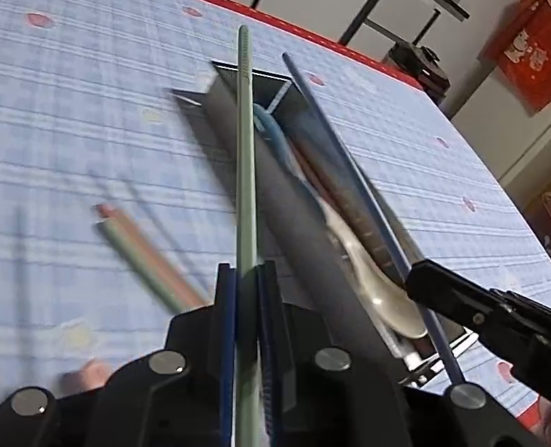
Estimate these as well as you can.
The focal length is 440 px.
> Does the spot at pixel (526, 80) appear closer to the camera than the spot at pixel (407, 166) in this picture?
No
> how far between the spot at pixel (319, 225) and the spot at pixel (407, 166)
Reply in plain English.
The spot at pixel (319, 225) and the spot at pixel (407, 166) are 30.1 centimetres apart.
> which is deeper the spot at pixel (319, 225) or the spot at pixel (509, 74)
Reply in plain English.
Between the spot at pixel (319, 225) and the spot at pixel (509, 74), the one lying at greater depth is the spot at pixel (509, 74).
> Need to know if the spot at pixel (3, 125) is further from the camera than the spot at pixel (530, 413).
No
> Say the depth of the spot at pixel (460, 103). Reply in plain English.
Looking through the camera, the spot at pixel (460, 103) is about 214.3 centimetres away.
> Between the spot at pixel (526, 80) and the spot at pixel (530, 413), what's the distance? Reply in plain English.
The real-world distance between the spot at pixel (526, 80) and the spot at pixel (530, 413) is approximately 184.6 centimetres.
